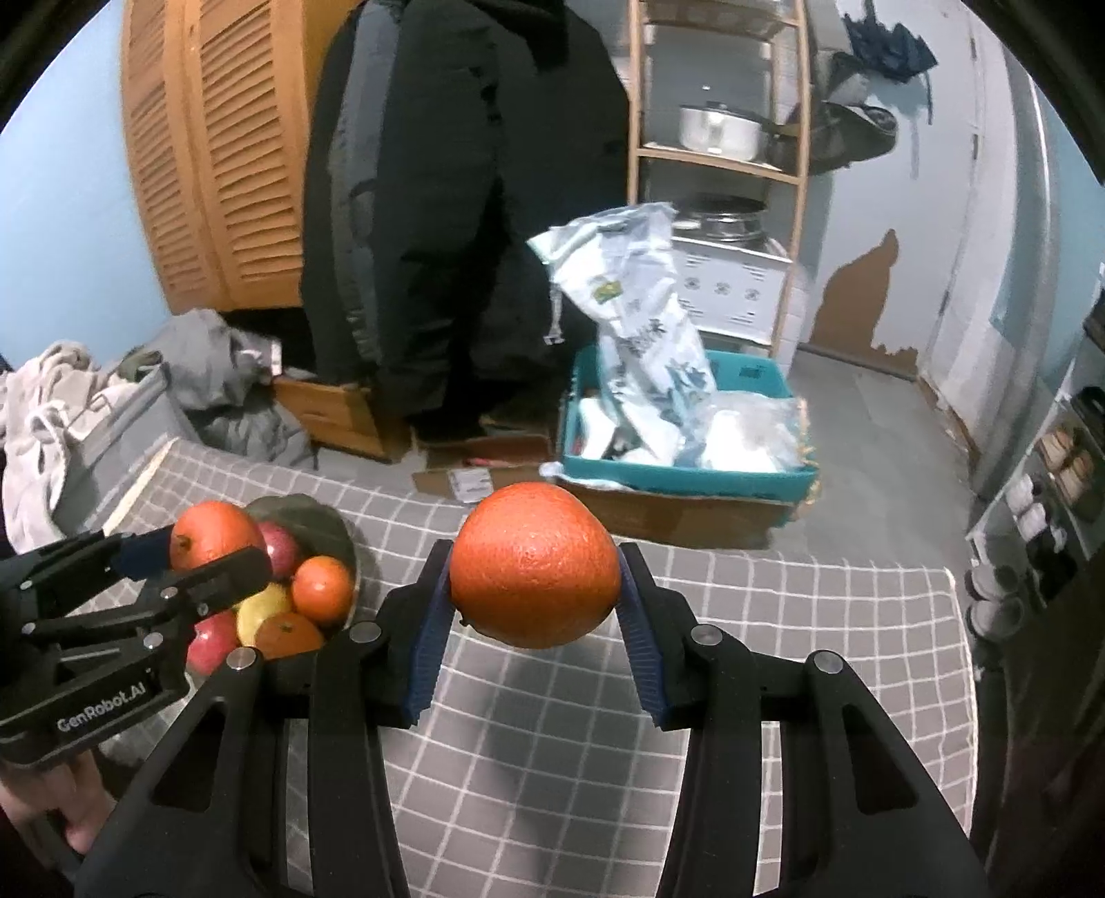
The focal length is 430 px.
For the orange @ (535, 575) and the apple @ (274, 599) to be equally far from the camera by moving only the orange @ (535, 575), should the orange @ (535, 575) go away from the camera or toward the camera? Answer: away from the camera
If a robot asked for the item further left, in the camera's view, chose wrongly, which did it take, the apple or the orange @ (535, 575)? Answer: the orange
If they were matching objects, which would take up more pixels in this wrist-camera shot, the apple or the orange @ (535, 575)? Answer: the orange
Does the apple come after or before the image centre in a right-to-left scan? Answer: after
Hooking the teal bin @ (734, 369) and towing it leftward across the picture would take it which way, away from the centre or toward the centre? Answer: toward the centre
